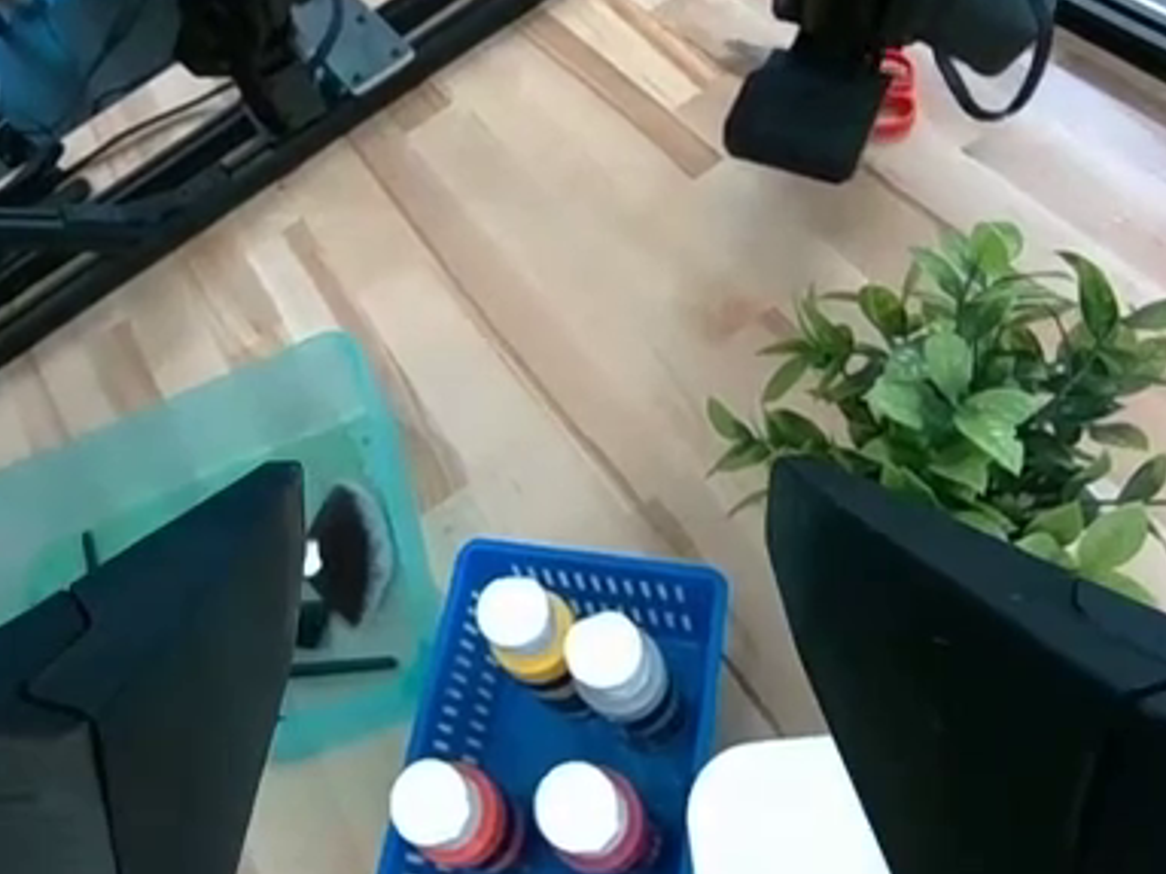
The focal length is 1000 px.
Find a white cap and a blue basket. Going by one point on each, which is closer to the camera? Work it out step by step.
White cap: at (576, 796), depth ~ 32.0 cm
Blue basket: at (488, 726), depth ~ 43.5 cm
Depths: 32.0 < 43.5
Closer to the camera: white cap
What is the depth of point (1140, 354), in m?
0.34
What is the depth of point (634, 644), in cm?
34.1
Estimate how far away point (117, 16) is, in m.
2.38
